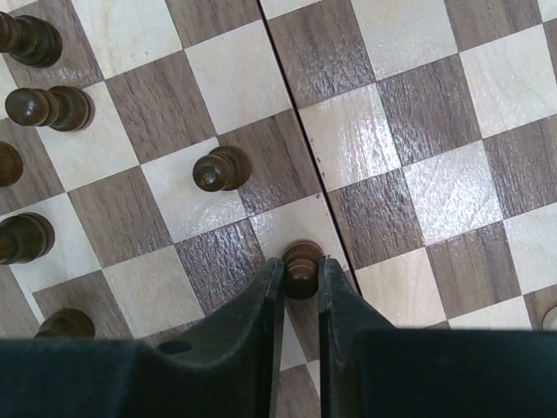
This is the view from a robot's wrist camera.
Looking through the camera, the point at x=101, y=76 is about 0.154 m away.
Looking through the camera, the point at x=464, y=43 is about 0.140 m away.
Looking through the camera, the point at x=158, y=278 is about 0.166 m away.
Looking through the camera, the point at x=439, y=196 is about 0.150 m away.
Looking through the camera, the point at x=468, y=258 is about 0.153 m away.
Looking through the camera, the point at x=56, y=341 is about 0.036 m away.
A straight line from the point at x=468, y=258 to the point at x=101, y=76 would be 0.145 m long.
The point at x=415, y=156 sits 0.148 m from the camera.
